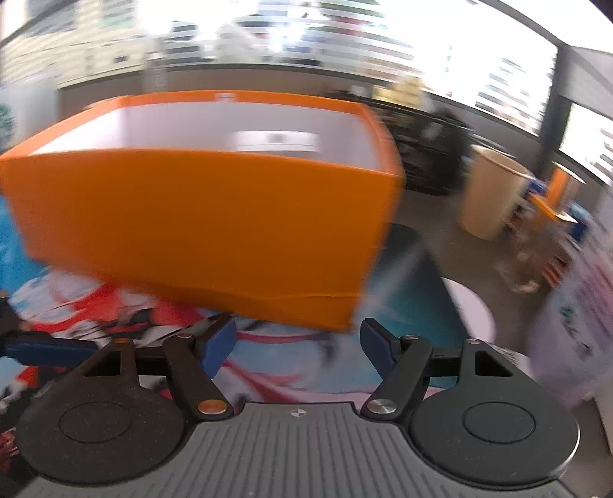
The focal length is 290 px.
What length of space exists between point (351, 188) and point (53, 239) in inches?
7.96

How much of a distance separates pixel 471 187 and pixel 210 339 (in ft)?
1.021

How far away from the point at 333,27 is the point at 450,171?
0.274 metres

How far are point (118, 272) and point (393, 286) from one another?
194 mm

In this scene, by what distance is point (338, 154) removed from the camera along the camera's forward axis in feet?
0.971

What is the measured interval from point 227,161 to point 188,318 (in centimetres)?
10.5

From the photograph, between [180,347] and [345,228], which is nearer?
[180,347]

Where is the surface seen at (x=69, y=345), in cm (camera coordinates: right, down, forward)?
(-12.9, 5.2, 11.0)

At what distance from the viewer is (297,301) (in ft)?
0.501

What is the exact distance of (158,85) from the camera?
0.338m

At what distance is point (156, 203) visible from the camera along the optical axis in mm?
122

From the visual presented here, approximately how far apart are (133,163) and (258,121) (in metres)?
0.196

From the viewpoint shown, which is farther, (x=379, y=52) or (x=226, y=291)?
(x=379, y=52)

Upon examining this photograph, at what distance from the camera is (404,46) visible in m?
0.341

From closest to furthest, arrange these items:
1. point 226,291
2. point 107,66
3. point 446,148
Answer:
point 226,291, point 446,148, point 107,66

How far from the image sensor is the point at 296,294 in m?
0.149

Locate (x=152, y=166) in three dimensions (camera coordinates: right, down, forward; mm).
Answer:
(-68, -37, 111)

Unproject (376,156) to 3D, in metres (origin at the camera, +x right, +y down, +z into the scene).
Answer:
(0.043, -0.056, 0.165)

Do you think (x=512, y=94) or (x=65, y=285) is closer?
(x=65, y=285)

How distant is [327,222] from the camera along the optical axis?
0.123 m

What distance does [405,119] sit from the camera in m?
0.318

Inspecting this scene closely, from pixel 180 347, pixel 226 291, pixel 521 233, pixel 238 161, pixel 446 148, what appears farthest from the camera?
pixel 446 148

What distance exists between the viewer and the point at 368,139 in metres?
0.205
